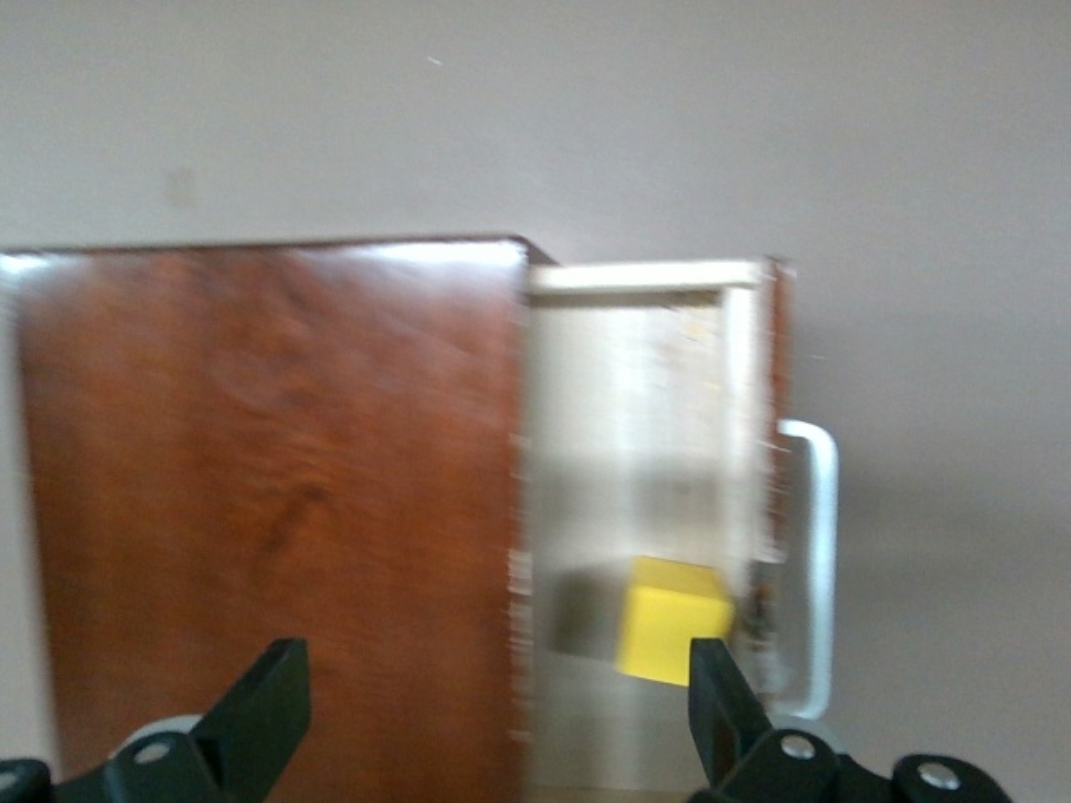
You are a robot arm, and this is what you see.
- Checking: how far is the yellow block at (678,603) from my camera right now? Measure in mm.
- 325 millimetres.
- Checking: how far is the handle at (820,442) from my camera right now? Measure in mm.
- 466 millimetres.
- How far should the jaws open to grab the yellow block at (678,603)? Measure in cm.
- 5.3 centimetres.
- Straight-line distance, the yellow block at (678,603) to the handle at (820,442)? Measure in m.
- 0.207 metres.
